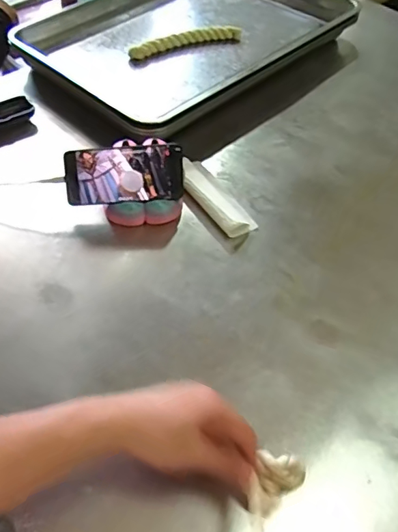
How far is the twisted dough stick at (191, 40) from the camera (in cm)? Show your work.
Opposite edges: (127, 53), (241, 30)
True size across the line of sight ≈ 22.2 cm
Size in the image = √((241 − 127)² + (53 − 30)²) = 116 px
Focal length ≈ 470 px
Depth = focal length × true size / size in the image = 470 × 22.2 / 116 = 89.9 cm
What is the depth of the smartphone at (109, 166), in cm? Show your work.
Opposite edges: (64, 179), (182, 169)
True size across the line of sight ≈ 16.3 cm
Size in the image = √((182 − 64)² + (179 − 169)²) = 118 px
Depth = focal length × true size / size in the image = 470 × 16.3 / 118 = 64.9 cm
